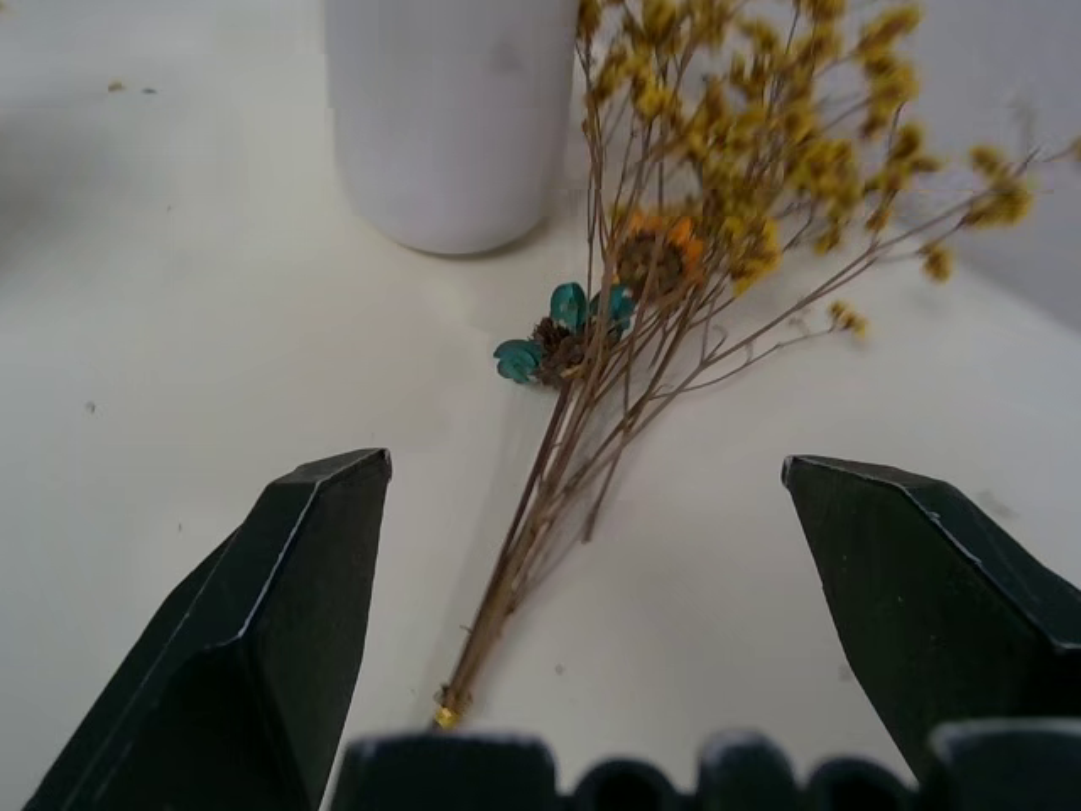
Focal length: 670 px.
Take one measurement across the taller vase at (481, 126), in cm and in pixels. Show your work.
Real span ≈ 7.7 cm
Opposite edges: (335, 126), (566, 126)
Apparent span = 566 - 335 = 231 px
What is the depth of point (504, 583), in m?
0.202
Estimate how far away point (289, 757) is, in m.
0.064
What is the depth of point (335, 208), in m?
0.254
